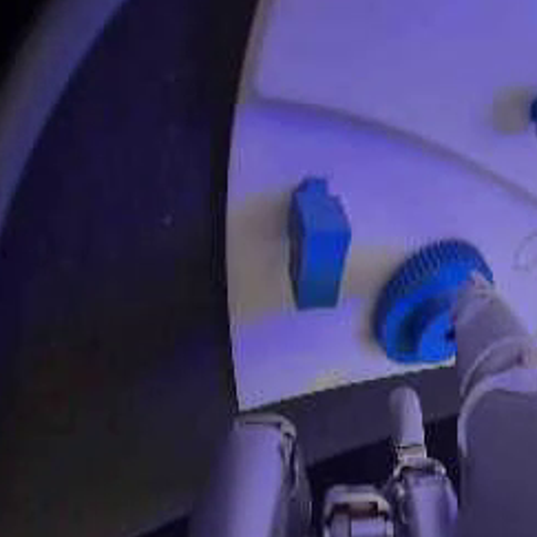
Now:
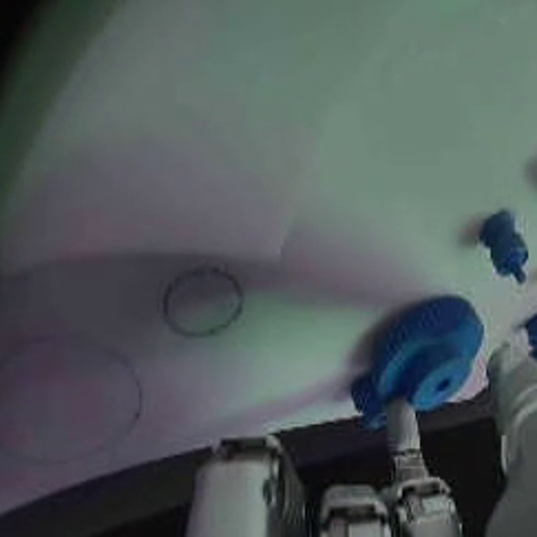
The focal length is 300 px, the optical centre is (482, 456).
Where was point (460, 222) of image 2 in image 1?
out of view
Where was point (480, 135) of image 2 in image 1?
out of view
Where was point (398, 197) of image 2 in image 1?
out of view
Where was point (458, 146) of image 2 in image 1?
out of view
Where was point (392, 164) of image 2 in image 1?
out of view
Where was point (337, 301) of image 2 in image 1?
out of view
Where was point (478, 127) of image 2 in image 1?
out of view
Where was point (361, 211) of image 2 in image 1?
out of view
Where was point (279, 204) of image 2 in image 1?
out of view
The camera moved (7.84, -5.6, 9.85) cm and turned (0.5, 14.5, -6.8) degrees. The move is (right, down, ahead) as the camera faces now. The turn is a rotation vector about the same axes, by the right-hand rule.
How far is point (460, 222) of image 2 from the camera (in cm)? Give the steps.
Match in image 1: out of view, so can't triangulate
Depth ~ 9.2 cm
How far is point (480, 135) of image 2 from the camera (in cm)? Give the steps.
Match in image 1: out of view, so can't triangulate
Depth ~ 6.3 cm
